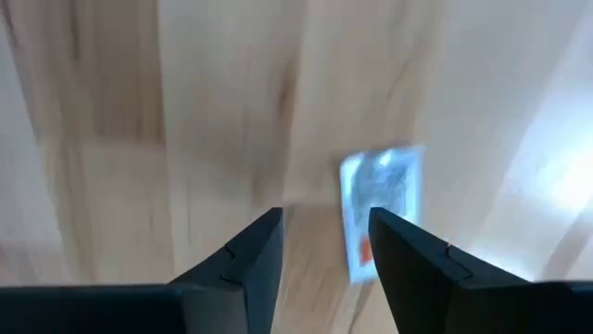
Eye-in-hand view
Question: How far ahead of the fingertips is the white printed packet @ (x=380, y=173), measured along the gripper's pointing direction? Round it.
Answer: Approximately 2 centimetres.

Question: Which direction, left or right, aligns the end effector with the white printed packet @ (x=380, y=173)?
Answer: Right.

